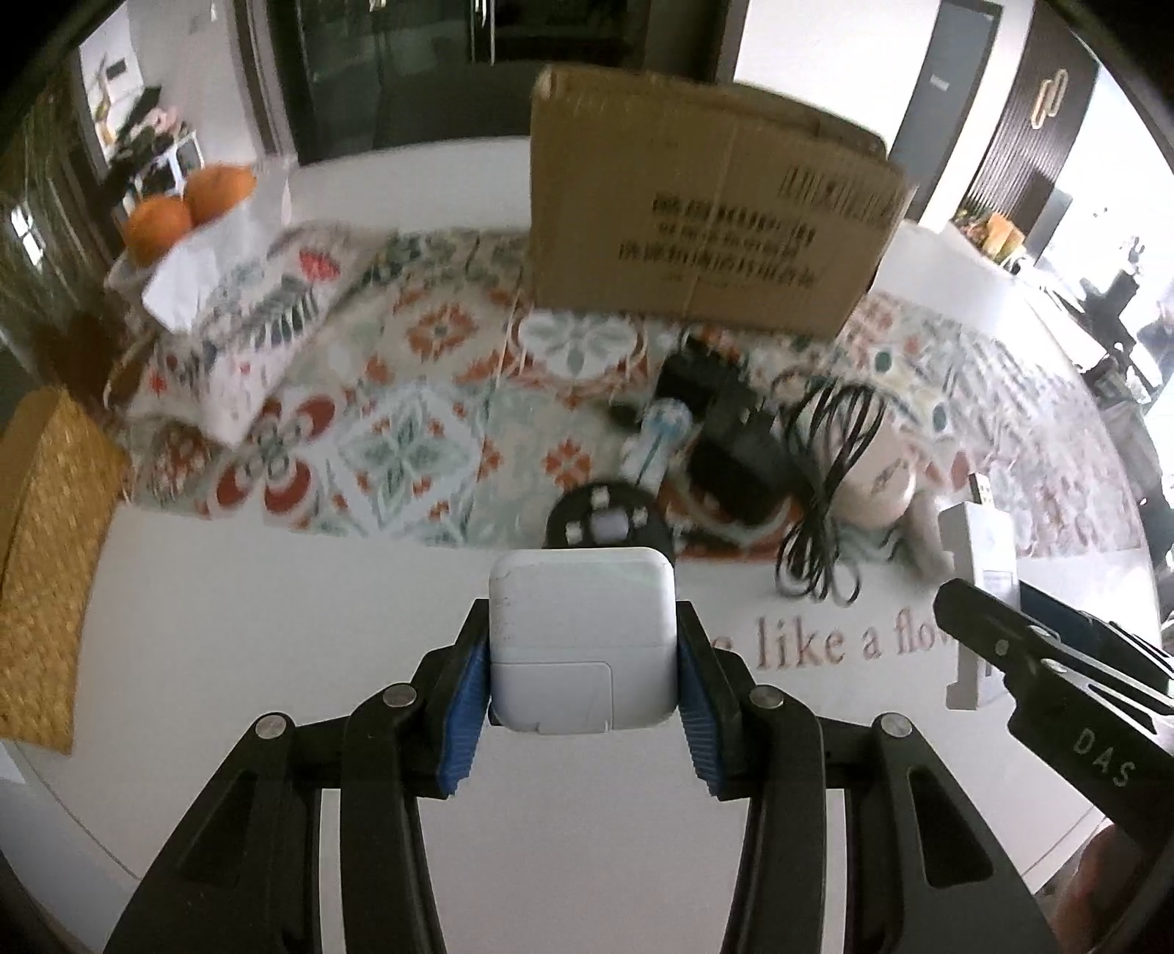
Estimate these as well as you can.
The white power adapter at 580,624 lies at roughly 4 in from the camera.
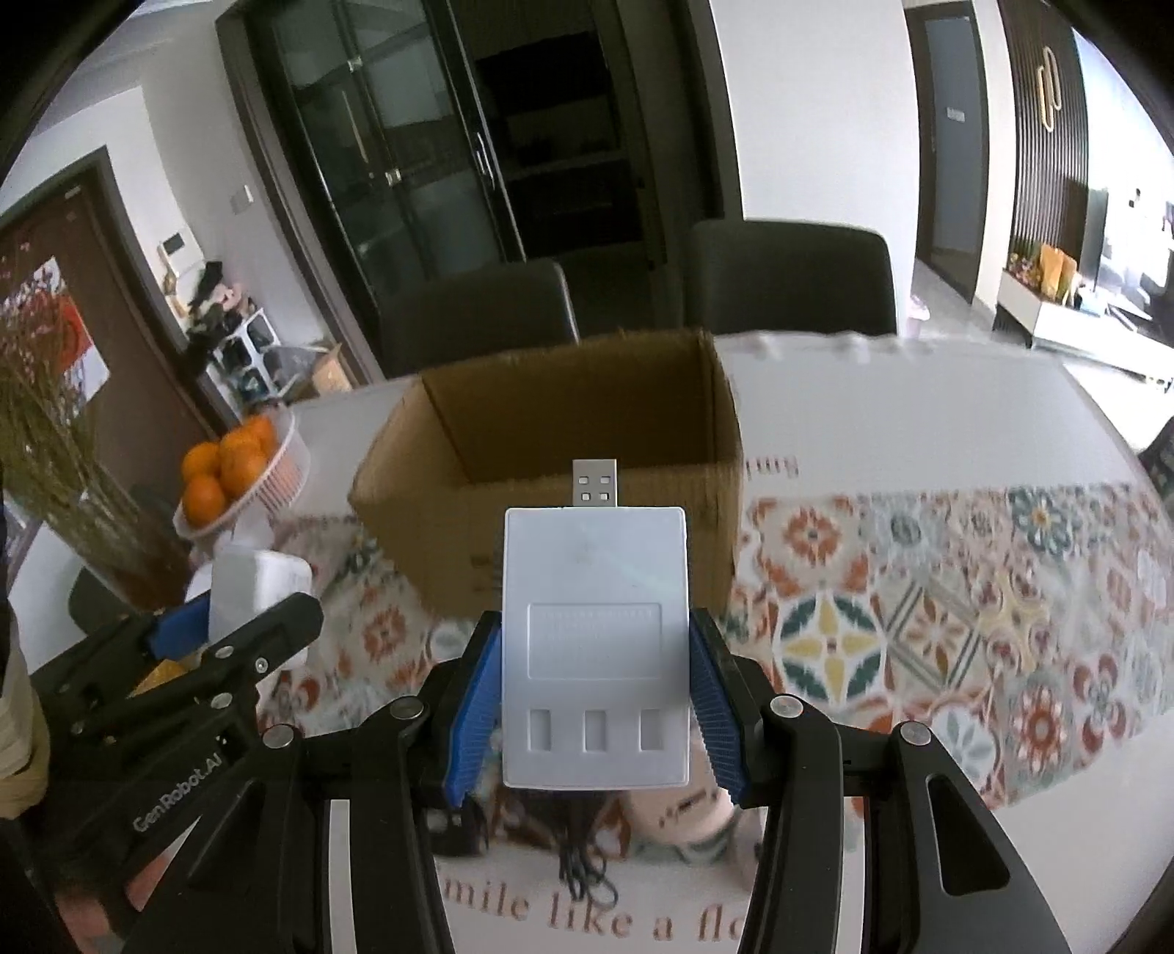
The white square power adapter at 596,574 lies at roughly 4 in from the camera.
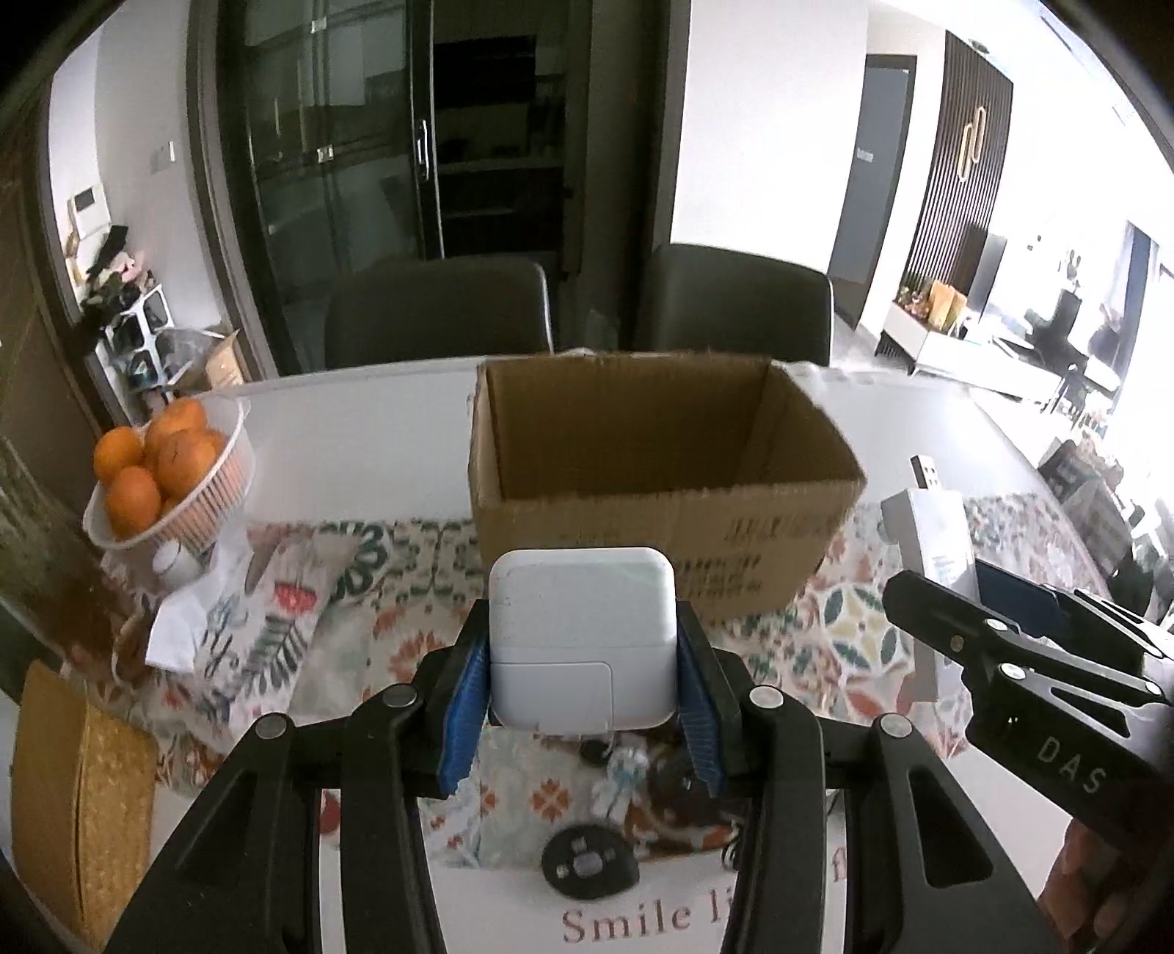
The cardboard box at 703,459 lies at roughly 16 in from the camera.
